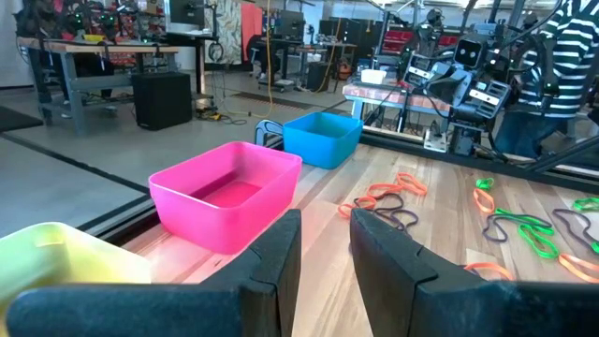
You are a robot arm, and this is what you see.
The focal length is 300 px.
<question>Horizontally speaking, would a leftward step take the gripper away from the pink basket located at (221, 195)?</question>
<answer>No</answer>
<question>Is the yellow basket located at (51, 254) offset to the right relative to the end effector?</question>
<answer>No</answer>
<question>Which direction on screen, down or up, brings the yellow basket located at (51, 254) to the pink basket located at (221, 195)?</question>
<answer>Up</answer>
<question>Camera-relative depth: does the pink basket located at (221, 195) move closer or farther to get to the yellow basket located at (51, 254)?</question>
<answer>Closer</answer>
